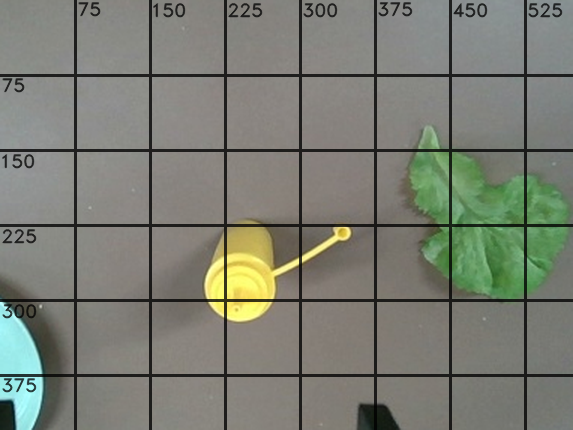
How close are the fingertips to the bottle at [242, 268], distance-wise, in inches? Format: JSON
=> {"estimate_in": 9}
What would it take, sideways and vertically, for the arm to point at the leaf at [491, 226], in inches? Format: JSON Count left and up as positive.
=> {"left_in": -10, "up_in": 0}
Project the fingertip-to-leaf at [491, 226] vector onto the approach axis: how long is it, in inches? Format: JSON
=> {"estimate_in": 13}
